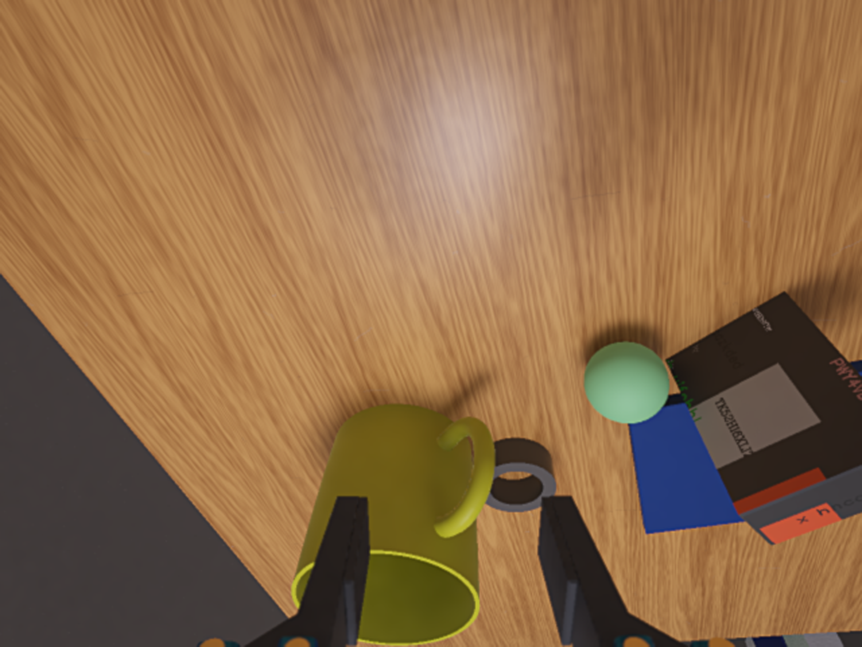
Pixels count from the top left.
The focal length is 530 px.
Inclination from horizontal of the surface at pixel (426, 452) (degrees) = 88
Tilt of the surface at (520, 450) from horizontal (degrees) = 90
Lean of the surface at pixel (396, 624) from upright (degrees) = 0
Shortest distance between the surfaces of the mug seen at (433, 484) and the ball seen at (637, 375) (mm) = 51
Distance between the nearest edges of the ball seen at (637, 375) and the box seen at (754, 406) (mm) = 5
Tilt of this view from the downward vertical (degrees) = 36
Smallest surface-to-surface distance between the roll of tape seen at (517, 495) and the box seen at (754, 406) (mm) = 88
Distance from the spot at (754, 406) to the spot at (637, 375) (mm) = 48
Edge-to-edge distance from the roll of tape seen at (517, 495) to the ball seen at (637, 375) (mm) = 56
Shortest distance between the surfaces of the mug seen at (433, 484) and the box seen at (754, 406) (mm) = 91
